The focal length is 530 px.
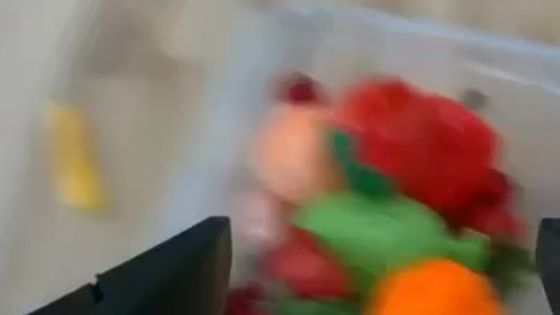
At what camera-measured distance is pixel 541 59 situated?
30.1 centimetres

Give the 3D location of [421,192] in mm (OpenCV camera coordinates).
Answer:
(60, 15, 219)

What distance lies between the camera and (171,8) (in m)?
0.325

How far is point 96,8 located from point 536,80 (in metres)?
0.266

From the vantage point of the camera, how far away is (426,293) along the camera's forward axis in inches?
7.20

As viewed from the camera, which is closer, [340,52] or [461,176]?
[461,176]

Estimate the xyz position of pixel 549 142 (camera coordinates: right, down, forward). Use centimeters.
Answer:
(14.9, -0.8, 27.6)

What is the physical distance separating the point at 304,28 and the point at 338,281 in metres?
0.165

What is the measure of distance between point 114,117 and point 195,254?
0.220 meters

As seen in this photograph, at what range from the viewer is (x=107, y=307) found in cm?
6.9

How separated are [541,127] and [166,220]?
20.7 cm

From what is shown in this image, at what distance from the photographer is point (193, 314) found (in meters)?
0.088

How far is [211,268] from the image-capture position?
94 mm

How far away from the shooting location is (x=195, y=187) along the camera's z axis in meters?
0.272

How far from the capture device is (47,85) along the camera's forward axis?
0.994 ft

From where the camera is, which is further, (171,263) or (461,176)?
(461,176)

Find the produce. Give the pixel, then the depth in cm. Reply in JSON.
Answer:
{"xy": [385, 233], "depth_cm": 20.4}

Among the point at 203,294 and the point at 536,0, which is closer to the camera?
the point at 203,294
